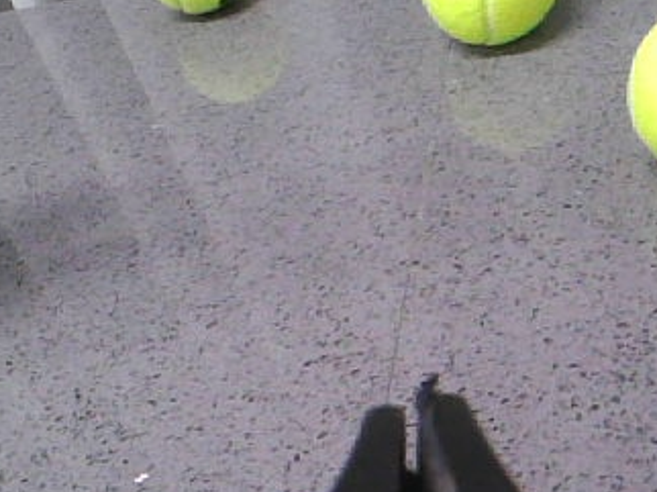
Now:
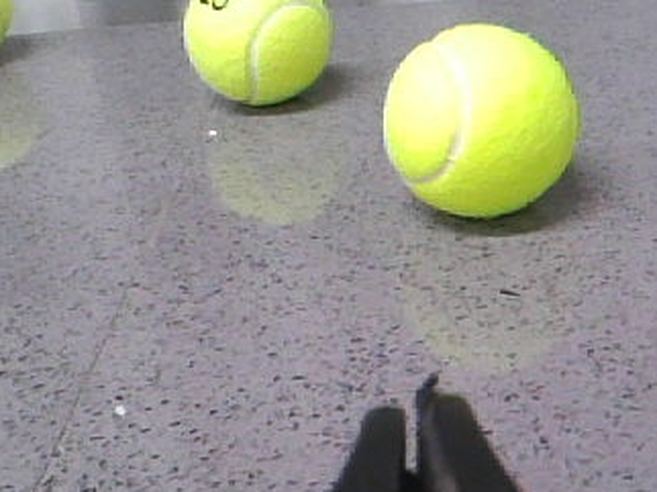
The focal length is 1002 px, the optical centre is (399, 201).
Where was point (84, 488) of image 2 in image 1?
hidden
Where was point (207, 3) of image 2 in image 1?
out of view
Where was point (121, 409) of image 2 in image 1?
hidden
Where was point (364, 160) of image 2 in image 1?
[603, 109]
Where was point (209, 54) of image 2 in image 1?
[445, 6]
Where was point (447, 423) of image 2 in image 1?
on the gripper
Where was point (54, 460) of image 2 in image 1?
hidden
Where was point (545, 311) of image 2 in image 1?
out of view
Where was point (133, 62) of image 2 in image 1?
out of view
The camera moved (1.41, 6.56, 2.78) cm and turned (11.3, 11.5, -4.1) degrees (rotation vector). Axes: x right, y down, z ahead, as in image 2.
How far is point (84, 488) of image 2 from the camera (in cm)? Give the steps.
Same point in image 1: hidden, so can't triangulate
Depth by eye ≈ 24.0 cm
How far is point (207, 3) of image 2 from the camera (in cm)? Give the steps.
Same point in image 1: out of view, so can't triangulate
Depth by eye ≈ 44.2 cm
